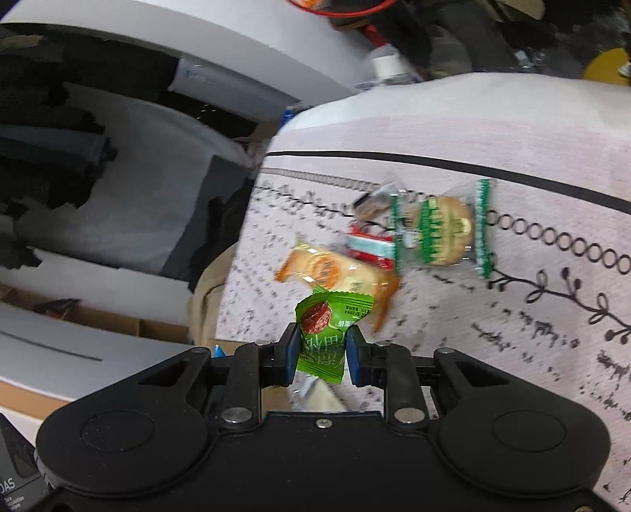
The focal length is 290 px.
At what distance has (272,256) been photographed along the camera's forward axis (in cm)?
41.0

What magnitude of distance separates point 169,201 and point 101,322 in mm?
908

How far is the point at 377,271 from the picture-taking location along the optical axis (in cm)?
21.5

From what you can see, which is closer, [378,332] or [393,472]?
[393,472]

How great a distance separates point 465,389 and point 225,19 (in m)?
0.812

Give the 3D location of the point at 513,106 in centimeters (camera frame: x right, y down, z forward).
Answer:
(13.1, -10.7, 15.3)

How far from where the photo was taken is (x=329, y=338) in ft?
0.436

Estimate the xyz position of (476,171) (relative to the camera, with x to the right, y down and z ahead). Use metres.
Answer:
(0.105, -0.060, 0.176)

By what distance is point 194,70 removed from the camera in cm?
96.5

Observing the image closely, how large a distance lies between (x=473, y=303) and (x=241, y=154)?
1.926 m

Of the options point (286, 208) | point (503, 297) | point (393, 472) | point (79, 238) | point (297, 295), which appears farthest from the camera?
point (79, 238)

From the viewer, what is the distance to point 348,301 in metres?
0.139

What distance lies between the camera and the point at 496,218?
16.3cm

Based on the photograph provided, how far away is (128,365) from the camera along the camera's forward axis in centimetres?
110.4

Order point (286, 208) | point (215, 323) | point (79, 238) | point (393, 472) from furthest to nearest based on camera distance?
point (79, 238), point (215, 323), point (286, 208), point (393, 472)

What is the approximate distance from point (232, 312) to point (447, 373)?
47.2 centimetres

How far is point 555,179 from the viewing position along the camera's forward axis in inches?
5.10

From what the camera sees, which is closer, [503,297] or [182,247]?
[503,297]

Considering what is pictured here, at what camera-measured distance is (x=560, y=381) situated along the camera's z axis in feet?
0.363

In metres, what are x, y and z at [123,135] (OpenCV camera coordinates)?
(-1.251, -0.775, 1.411)

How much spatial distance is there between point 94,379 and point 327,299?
130.8 centimetres

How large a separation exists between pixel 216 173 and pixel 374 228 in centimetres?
176.4

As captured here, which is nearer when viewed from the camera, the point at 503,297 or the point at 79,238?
the point at 503,297
